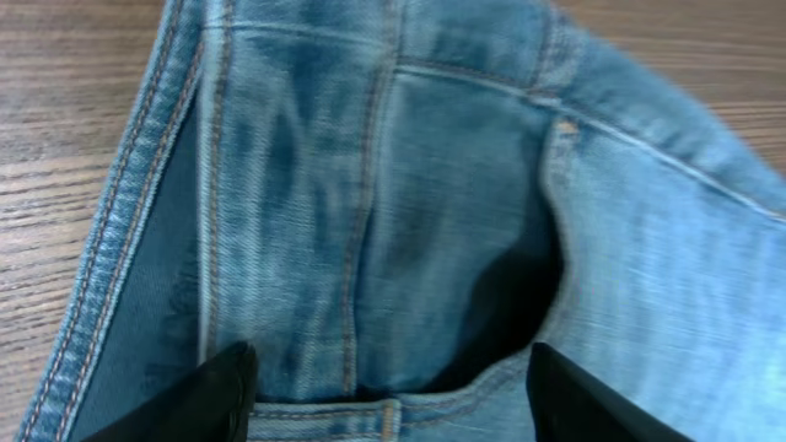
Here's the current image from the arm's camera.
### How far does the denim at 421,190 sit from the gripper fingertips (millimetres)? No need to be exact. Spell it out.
fifty-six millimetres

